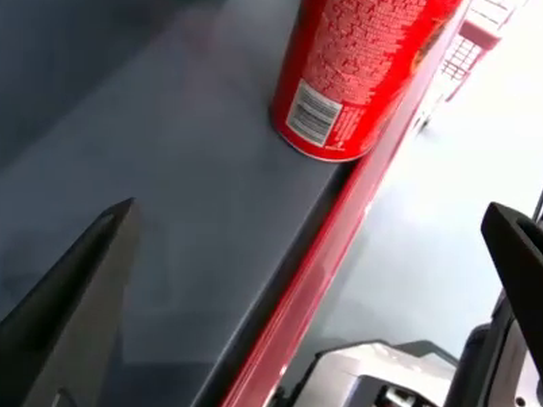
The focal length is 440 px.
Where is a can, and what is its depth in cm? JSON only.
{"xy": [368, 26], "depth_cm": 18.3}
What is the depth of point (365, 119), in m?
0.228
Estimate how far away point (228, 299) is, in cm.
20.5
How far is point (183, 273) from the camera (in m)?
0.206
